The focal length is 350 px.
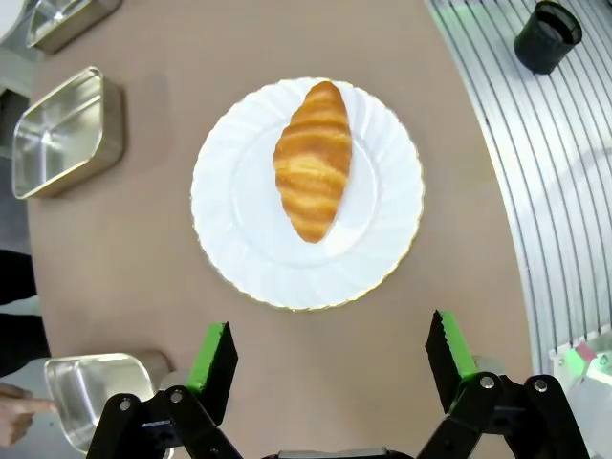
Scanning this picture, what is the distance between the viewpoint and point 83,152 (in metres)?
0.385

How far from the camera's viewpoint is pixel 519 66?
1.408 ft

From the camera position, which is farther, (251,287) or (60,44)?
(60,44)

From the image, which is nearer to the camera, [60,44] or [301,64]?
[301,64]

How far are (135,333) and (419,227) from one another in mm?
328

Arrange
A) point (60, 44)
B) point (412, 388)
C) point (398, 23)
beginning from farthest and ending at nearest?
point (60, 44)
point (398, 23)
point (412, 388)

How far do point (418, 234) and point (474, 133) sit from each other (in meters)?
0.119

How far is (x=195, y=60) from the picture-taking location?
1.184 feet

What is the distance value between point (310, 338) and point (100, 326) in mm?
260

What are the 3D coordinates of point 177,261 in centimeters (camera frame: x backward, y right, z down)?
(-34.9, -13.6, 2.8)

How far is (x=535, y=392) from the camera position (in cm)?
7.9

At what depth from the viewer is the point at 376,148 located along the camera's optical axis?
30.9cm

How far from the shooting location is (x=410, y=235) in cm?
29.7

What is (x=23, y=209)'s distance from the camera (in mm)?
1509

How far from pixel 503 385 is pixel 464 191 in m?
0.252

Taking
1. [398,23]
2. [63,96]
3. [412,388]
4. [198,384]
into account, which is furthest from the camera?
[63,96]

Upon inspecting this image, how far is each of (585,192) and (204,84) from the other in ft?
1.826

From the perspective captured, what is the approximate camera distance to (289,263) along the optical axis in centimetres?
31.9

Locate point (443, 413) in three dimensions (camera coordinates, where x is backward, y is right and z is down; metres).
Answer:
(-0.296, 0.137, 0.179)

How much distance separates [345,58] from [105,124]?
0.887ft

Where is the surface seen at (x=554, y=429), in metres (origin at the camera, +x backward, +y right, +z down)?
(-0.064, 0.065, 0.051)

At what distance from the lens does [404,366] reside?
0.306 metres

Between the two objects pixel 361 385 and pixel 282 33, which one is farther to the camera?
pixel 282 33
